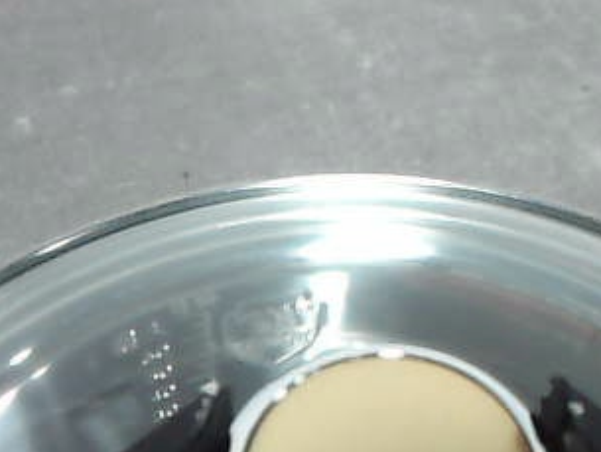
distance from camera to pixel (99,210) in cm? Answer in JSON.
=> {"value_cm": 41.2}
which is deeper pixel (249,164) or pixel (290,381)
Answer in JSON.
=> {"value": "pixel (249,164)"}
what is distance of pixel (267,36) to the camera
[cm] Answer in JSON.
=> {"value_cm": 50.9}
Tell me the distance from the viewpoint to pixel (320,251). [cm] Answer in JSON.
=> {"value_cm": 21.6}
Find the distance between pixel (290,381) and pixel (320,202). [cm] Answer in JSON.
=> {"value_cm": 10.8}
